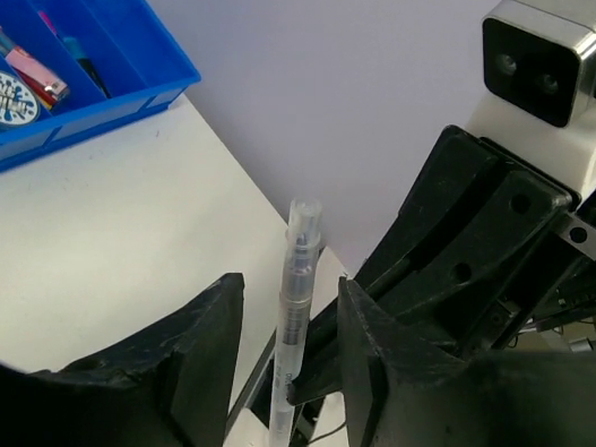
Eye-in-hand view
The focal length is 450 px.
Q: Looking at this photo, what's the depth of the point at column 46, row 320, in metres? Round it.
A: 0.43 metres.
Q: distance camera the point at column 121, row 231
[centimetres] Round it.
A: I'd estimate 54 centimetres.
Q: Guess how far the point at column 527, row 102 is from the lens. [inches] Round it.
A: Somewhere near 7 inches.
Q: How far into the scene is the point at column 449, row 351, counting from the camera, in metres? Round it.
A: It's about 0.19 metres away.
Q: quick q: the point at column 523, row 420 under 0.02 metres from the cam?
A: No
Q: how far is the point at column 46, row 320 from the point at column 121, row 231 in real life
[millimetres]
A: My estimate is 143 millimetres.
